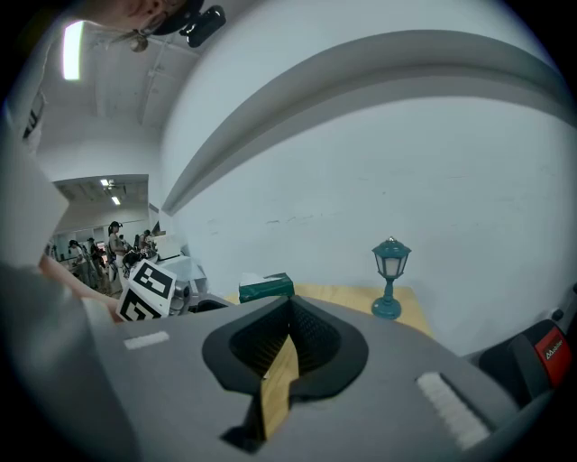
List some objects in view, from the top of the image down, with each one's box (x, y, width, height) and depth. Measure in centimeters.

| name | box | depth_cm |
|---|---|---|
| teal lantern lamp | [371, 236, 40, 83] | 22.4 |
| green tissue box | [239, 273, 56, 30] | 36.0 |

